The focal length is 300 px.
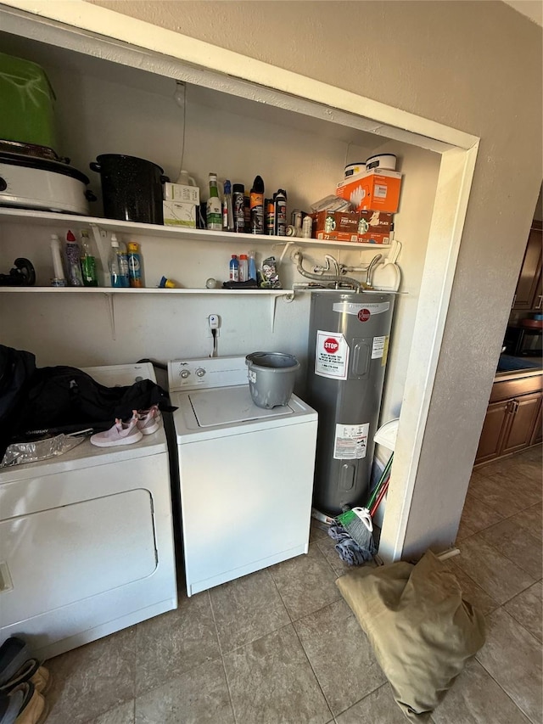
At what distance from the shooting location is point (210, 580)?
1.47m

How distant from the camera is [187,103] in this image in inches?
59.5

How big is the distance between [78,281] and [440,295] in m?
1.57

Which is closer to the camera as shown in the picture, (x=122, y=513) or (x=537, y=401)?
(x=122, y=513)

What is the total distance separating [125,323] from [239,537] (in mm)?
1236

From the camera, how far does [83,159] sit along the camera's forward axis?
4.61 feet

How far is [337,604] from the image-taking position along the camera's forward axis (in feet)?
4.81

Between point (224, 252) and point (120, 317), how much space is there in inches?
26.5

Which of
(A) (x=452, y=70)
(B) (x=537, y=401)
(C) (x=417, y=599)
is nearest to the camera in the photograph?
(A) (x=452, y=70)

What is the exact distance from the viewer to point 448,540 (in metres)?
1.74

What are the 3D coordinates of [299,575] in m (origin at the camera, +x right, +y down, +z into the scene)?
(0.15, 1.12, 1.60)

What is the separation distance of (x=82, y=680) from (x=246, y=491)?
0.90m

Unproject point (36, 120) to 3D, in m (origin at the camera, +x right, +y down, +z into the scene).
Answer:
(-0.87, -0.89, 1.13)

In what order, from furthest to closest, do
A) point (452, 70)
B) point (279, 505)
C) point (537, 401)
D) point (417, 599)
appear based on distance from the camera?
point (537, 401) → point (279, 505) → point (417, 599) → point (452, 70)

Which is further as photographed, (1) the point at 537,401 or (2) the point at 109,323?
(1) the point at 537,401

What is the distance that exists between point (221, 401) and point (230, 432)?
31cm

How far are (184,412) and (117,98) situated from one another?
148 cm

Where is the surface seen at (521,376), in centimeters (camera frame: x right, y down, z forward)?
(196, 11, 239)

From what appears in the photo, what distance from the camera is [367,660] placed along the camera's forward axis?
1.25 metres

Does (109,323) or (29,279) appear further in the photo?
(109,323)

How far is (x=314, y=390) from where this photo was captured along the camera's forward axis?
184cm

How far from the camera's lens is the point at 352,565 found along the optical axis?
5.37 ft

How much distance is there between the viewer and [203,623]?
4.48 ft
